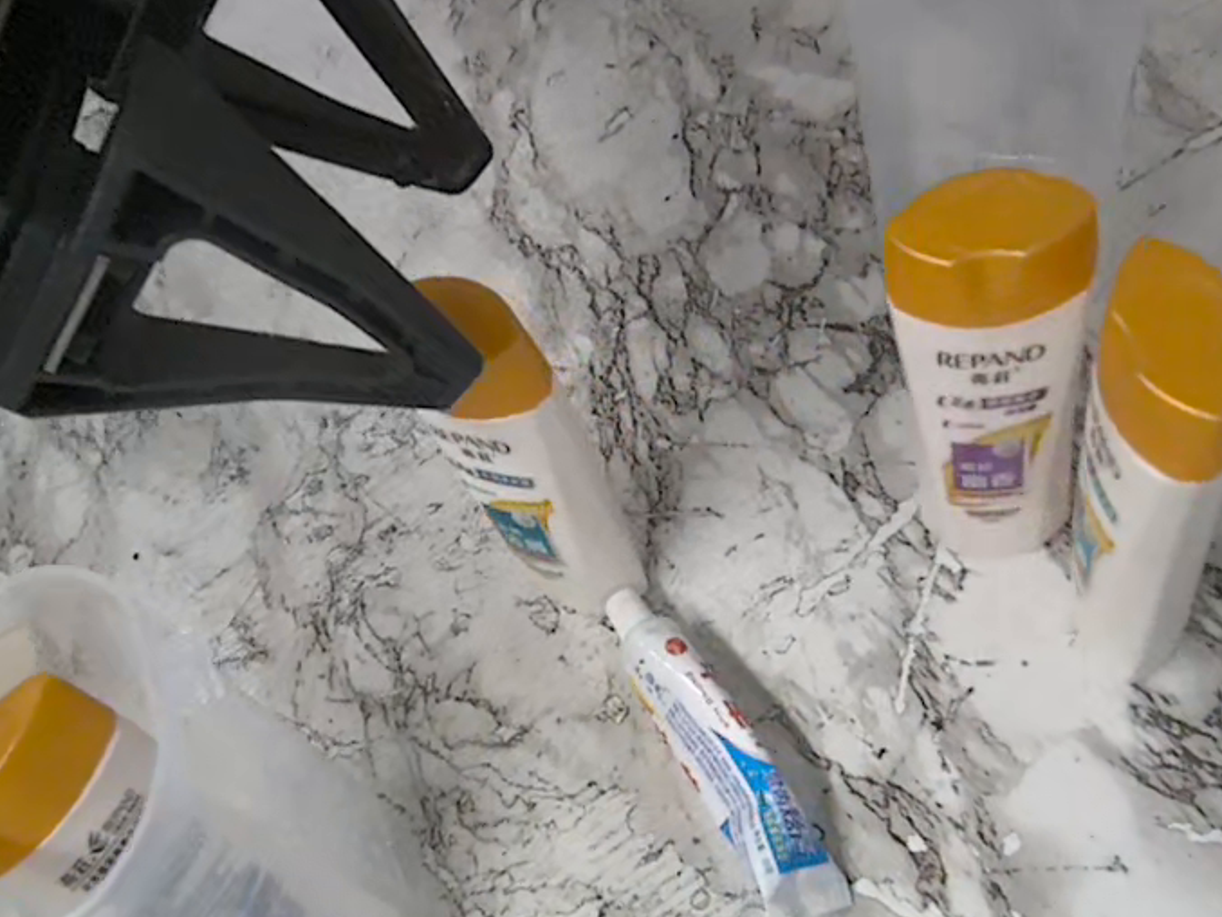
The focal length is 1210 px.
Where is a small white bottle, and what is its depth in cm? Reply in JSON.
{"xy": [520, 450], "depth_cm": 29.3}
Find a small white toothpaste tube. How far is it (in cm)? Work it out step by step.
Pixel: (688, 704)
Opposite edges: (618, 592), (825, 916)
Span in the image = sqrt((825 - 618)^2 + (916 - 592)^2) = 384 px
True span ≈ 10.5 cm
Depth = focal length * true span / span in the image = 1210 * 10.5 / 384 = 33.1 cm
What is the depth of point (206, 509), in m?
0.432
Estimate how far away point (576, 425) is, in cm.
29.8
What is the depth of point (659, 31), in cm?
46.7
